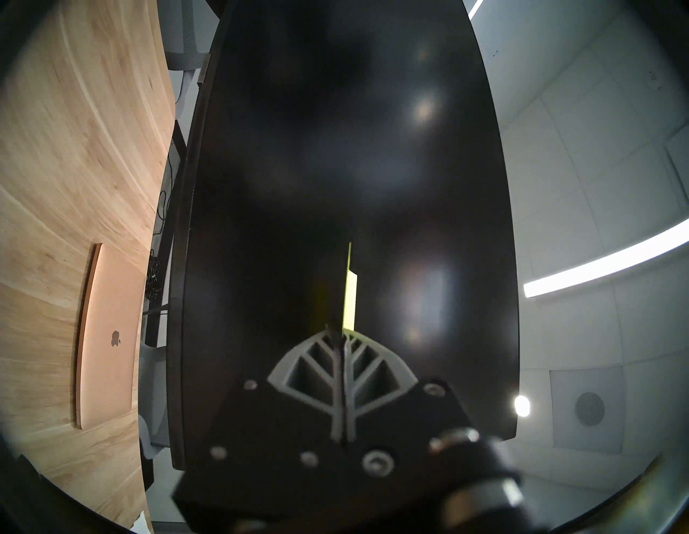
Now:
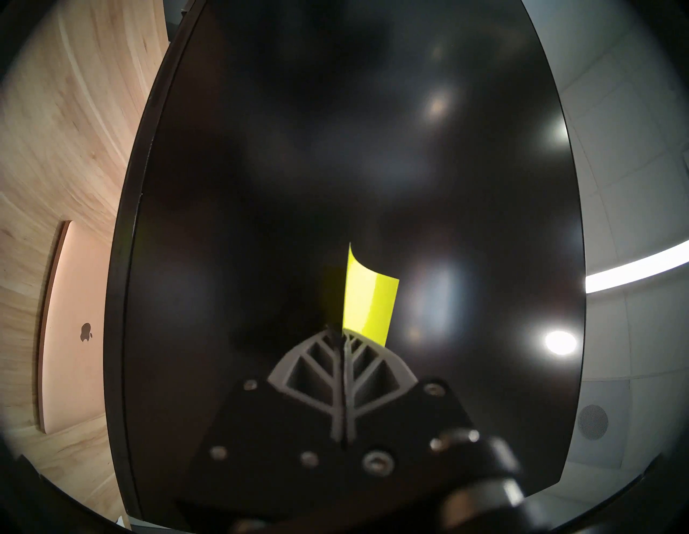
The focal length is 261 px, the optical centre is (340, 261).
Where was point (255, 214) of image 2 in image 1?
[268, 240]
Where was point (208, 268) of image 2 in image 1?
[240, 276]
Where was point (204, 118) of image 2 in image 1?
[228, 175]
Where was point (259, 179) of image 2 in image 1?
[269, 216]
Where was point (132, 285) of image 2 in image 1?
[188, 290]
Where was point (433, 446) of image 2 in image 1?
on the gripper
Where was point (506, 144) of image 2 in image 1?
[443, 176]
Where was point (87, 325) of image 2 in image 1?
[116, 333]
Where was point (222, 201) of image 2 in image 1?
[246, 233]
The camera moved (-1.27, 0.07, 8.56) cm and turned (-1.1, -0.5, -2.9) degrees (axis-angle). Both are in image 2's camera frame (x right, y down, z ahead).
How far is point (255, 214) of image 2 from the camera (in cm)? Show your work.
Same point in image 1: (268, 240)
Lens distortion: small
With the camera's turn undone = (268, 240) rotated by (1.1, 0.5, 2.9) degrees = (272, 231)
Shift in x = 272 - 255 = 17 px
Pixels from centre = 272 - 340 = -68 px
Depth = (focal length * move right - pixels from centre * move ahead) / shift = (261 * (-1.27) - (-68) * 8.56) / 17 = (-331.47 - (-582.08)) / 17 = 250.61 / 17 = 14.7 cm
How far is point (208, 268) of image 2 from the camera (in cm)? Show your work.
Same point in image 1: (240, 276)
Lens distortion: small
With the camera's turn undone = (240, 276) rotated by (1.1, 0.5, 2.9) degrees = (242, 266)
Shift in x = 242 - 208 = 34 px
Pixels from centre = 242 - 340 = -98 px
Depth = (focal length * move right - pixels from centre * move ahead) / shift = (261 * (-1.27) - (-98) * 8.56) / 34 = (-331.47 - (-838.88)) / 34 = 507.41 / 34 = 14.9 cm
